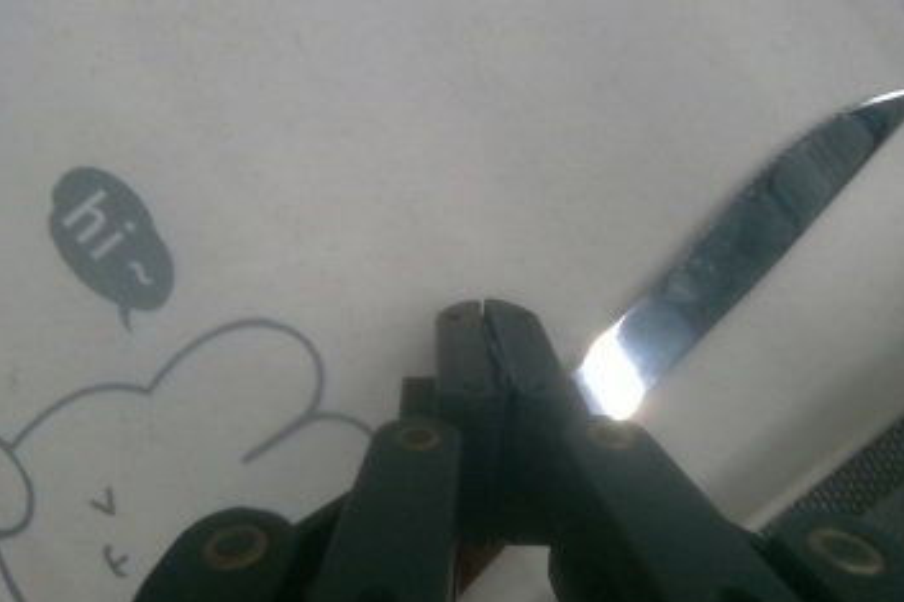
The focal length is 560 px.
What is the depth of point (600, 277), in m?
0.118
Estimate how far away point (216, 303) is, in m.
0.113
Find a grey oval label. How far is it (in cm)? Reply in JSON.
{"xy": [106, 236], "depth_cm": 11.3}
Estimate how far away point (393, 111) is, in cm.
11.8
